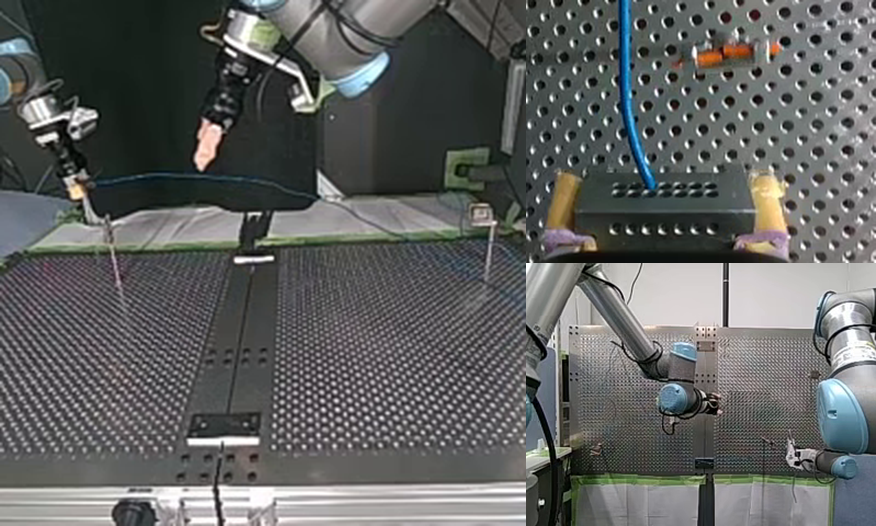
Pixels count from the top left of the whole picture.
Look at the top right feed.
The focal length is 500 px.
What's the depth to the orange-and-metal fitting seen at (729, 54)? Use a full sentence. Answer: The scene depth at the orange-and-metal fitting seen at (729, 54) is 195mm.
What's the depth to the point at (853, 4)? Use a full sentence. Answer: The scene depth at the point at (853, 4) is 334mm.
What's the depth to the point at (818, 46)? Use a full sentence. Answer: The scene depth at the point at (818, 46) is 339mm.
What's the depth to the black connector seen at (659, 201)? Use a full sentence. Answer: The scene depth at the black connector seen at (659, 201) is 106mm.
